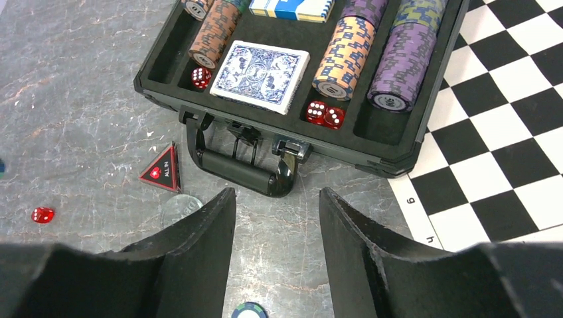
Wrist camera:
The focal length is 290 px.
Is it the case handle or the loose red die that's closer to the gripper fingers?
case handle
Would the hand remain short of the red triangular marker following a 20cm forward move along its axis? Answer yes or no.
no
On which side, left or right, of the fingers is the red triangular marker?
left
